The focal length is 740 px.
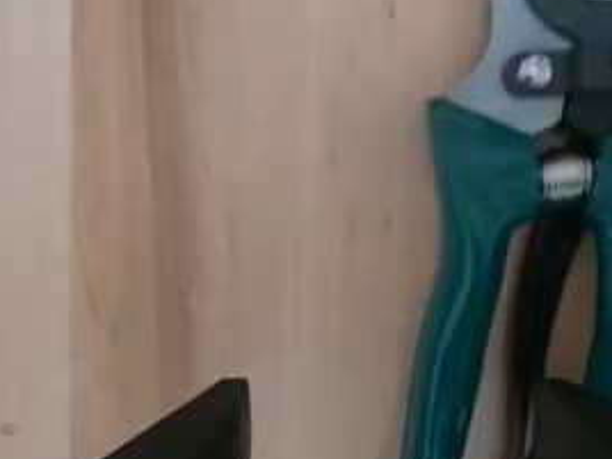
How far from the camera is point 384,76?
151 mm

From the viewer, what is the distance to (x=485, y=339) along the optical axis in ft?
0.48

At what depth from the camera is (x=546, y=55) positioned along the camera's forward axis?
140 mm

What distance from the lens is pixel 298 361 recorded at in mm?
158

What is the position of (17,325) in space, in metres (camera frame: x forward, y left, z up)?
(0.161, 0.062, -0.021)

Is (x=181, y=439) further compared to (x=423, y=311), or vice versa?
(x=423, y=311)

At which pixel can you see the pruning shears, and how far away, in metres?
(549, 247), 0.145 metres

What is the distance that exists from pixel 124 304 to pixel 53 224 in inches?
0.88

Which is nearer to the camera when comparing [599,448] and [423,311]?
[599,448]

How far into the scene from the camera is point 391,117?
15.2 cm

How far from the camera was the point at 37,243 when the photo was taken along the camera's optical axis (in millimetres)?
159

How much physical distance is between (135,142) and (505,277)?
81 mm

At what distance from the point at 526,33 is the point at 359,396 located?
0.266 feet

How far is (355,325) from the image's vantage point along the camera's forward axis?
0.515 feet

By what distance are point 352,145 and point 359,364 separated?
46 mm

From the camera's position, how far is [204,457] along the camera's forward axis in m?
0.08

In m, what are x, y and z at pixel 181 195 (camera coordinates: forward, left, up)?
(0.156, 0.026, 0.007)
